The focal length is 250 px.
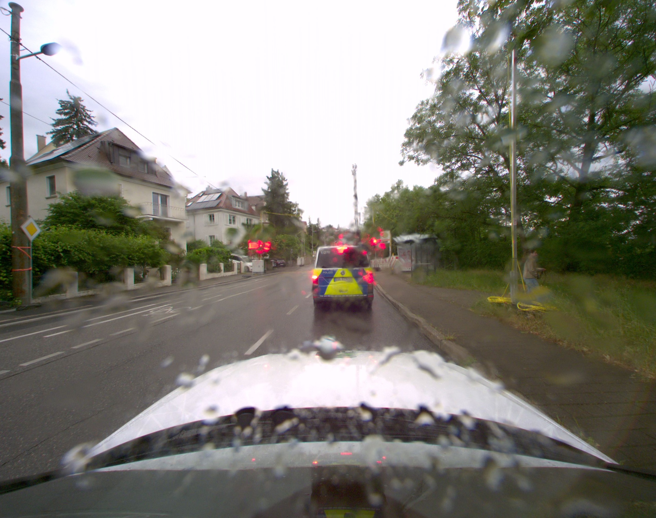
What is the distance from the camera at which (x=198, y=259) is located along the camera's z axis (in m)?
17.6

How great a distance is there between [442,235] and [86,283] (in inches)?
915

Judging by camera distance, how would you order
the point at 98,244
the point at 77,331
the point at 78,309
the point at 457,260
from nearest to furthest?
the point at 77,331 → the point at 78,309 → the point at 98,244 → the point at 457,260

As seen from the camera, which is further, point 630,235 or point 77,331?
point 630,235

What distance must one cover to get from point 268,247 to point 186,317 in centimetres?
2288

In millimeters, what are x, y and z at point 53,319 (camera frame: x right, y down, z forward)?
(-7400, 1610, 6497)

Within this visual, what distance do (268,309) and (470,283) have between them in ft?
28.5

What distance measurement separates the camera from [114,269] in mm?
11557

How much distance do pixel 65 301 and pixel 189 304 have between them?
4735mm

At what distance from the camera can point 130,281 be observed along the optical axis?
464 inches

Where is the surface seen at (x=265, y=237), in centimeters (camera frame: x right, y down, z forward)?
(-789, -231, 2879)

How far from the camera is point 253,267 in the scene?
88.6 feet

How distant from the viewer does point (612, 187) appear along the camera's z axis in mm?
10932

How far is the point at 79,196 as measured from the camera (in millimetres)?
14010

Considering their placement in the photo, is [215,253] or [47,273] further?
[215,253]

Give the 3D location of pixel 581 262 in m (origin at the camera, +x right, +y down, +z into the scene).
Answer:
(10.62, 0.21, 10.49)

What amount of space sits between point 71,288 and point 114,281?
89.3 inches

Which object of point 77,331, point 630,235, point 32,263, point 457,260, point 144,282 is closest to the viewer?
point 77,331

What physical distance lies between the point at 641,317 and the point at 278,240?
28825 mm

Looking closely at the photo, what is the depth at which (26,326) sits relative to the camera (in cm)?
577

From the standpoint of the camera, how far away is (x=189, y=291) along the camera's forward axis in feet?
39.9

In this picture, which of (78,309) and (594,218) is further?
(594,218)

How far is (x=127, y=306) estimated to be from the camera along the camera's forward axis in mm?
8095
